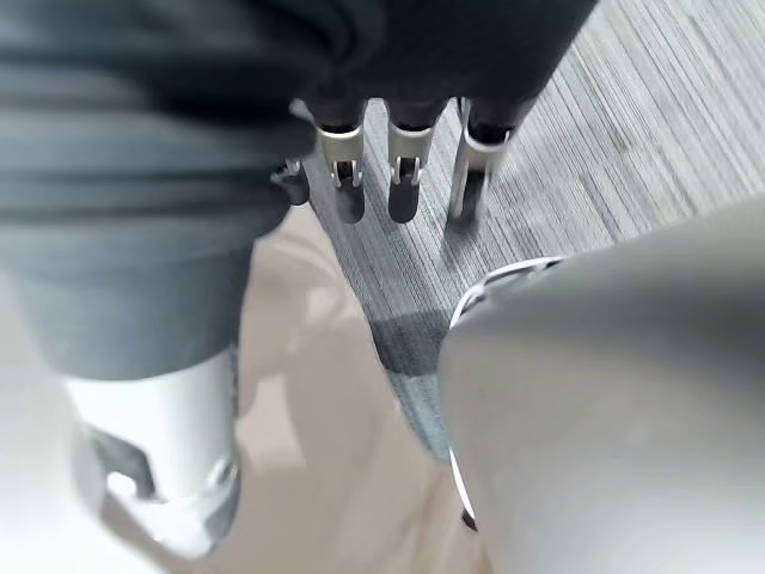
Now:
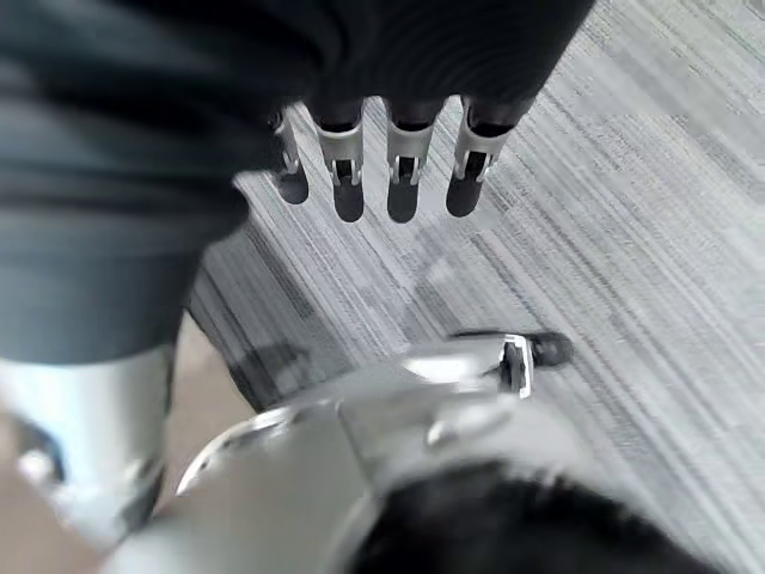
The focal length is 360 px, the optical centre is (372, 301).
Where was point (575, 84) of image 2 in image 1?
[723, 16]
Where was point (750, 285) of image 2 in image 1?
out of view
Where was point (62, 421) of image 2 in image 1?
on the gripper
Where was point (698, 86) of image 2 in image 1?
out of view
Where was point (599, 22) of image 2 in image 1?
out of view
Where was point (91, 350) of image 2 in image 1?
on the gripper
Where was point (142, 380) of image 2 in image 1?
on the gripper
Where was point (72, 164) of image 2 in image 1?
on the gripper
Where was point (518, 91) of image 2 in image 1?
on the gripper
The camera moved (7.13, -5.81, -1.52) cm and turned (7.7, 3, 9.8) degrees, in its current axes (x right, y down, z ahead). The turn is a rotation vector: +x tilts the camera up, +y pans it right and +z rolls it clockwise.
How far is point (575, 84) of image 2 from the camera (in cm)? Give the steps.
Match in image 1: (723, 16)
Lens distortion: too large to triangulate
Estimated depth ~ 57.6 cm
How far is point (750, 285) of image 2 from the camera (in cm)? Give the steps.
Match in image 1: out of view, so can't triangulate
Estimated depth ~ 52.0 cm
